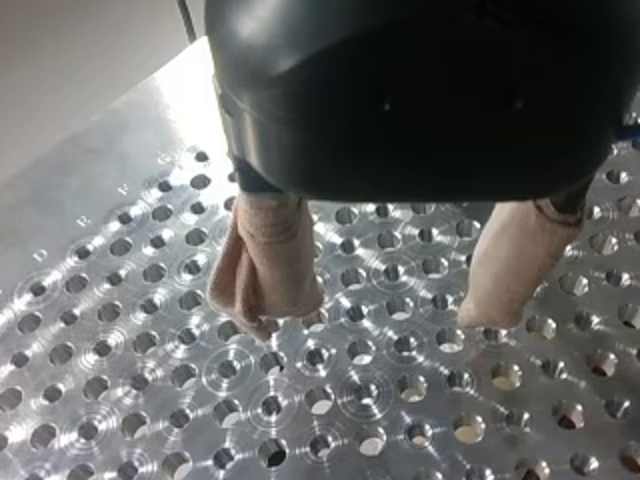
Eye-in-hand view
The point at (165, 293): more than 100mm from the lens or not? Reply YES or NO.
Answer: YES
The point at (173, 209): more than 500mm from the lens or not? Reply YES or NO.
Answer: NO
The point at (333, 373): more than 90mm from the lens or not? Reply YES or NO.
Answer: YES
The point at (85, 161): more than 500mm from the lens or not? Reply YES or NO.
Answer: NO
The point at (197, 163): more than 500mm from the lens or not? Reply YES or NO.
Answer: NO
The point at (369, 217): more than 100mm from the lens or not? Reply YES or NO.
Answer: YES
